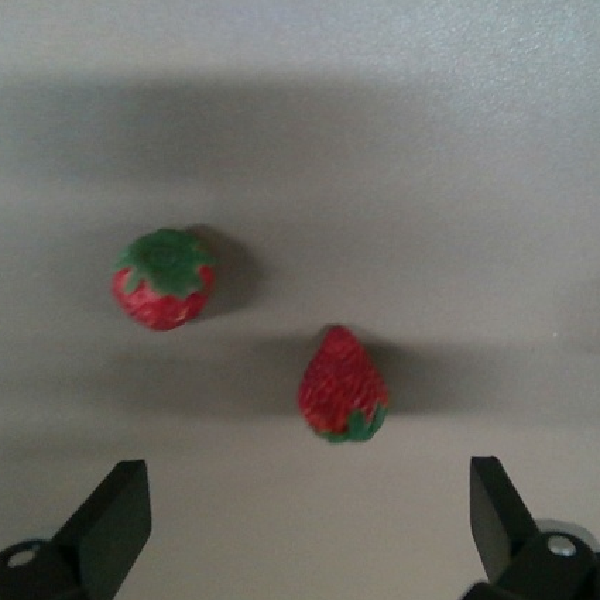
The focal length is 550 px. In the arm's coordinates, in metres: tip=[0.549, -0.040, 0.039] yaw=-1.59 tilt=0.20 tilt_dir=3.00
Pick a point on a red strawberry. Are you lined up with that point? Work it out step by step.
Red strawberry: at (345, 398)
Spot straight below the gripper: (314, 436)
Error right in the image ≈ 0.010 m
Error up in the image ≈ 0.012 m
Image right, in the arm's axes = (cos(yaw), sin(yaw)) = (cos(-1.59), sin(-1.59)) = (-0.019, -1.000)
Image up, in the arm's axes = (-sin(yaw), cos(yaw)) = (1.000, -0.019)
Move = error right * image right + error up * image up = 0.010 * (-0.019, -1.000) + 0.012 * (1.000, -0.019) = (0.012, -0.010) m
Target = tip + move = (0.549, -0.040) + (0.012, -0.010) = (0.561, -0.050) m
Distance to move = sqrt(0.012^2 + (-0.010)^2) = 0.016 m
Lined up (within 0.02 m)? 0.016 < 0.02, so yes
